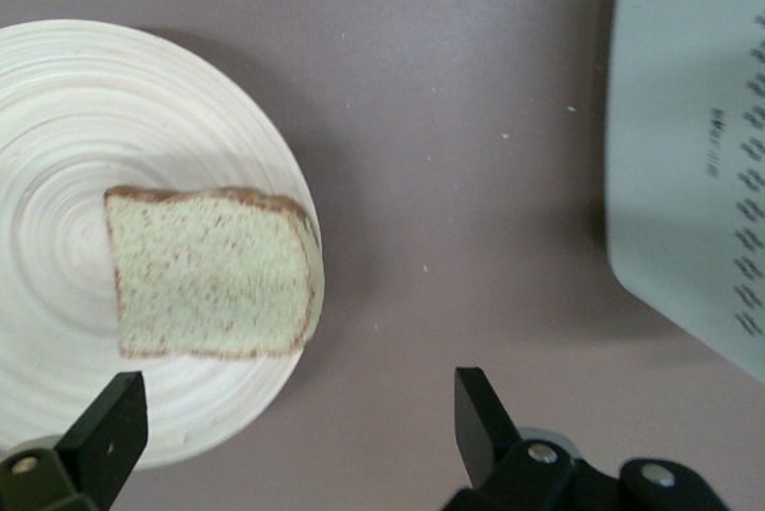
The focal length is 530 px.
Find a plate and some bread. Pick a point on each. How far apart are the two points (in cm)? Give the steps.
Plate: at (41, 114), depth: about 34.6 cm
Bread: at (218, 267), depth: about 33.8 cm
Offset across the image: about 15.7 cm
Depth offset = 34.6 - 33.8 = 0.8 cm
Total distance = sqrt(offset across the image^2 + depth offset^2) = sqrt(15.7^2 + 0.8^2) = 15.7 cm
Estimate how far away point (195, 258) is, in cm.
34.1
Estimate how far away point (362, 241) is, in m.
0.378
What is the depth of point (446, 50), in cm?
35.3
